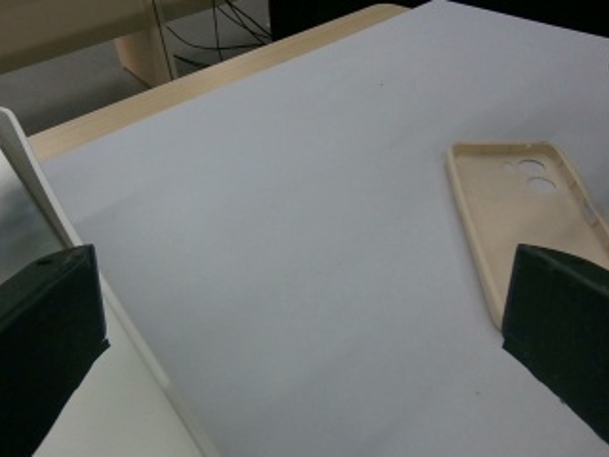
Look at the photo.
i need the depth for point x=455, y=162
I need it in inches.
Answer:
around 13.3 inches
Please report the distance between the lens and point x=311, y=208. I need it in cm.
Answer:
around 30.2 centimeters
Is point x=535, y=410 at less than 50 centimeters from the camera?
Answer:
yes
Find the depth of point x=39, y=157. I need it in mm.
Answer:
around 391 millimeters
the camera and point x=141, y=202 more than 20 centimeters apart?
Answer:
yes
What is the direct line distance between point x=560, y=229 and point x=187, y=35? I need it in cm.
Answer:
around 234.0 centimeters
